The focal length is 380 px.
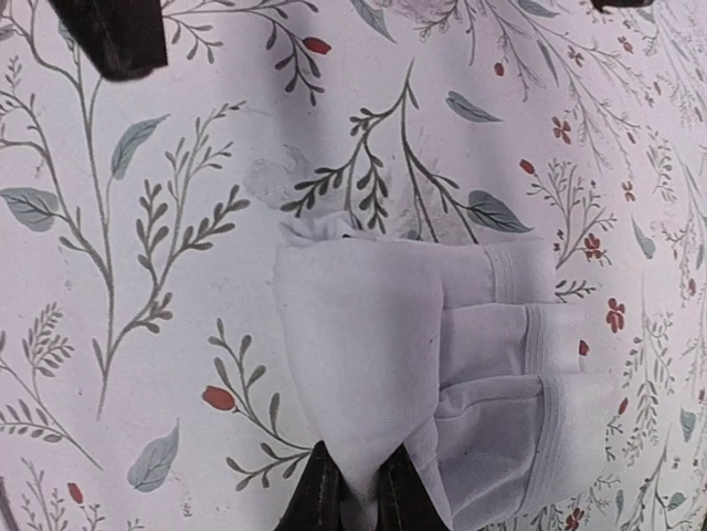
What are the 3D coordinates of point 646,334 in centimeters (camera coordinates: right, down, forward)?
(15.4, 3.8, 15.5)

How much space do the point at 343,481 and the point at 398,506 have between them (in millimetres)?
15

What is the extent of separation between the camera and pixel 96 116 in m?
0.11

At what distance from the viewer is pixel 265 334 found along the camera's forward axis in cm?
11.4

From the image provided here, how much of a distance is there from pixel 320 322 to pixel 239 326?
0.04 metres

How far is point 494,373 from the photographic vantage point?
119 millimetres

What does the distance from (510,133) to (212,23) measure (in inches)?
5.20

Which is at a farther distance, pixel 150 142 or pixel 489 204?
pixel 489 204

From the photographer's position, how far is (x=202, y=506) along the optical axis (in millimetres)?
101

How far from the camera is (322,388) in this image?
83 millimetres

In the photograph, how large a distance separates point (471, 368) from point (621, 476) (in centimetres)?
13.2

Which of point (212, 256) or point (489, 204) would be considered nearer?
point (212, 256)

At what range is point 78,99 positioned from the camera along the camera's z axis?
0.11m

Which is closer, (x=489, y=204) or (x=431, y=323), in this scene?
(x=431, y=323)

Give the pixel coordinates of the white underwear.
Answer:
[442,354]

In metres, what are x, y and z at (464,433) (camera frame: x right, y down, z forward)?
(0.037, 0.057, 0.114)

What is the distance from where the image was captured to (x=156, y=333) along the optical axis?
10.5cm

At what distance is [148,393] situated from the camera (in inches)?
4.03

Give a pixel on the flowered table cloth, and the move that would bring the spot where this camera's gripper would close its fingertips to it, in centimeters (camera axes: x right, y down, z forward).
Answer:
(165, 220), offset (-6.3, -6.6, 1.7)
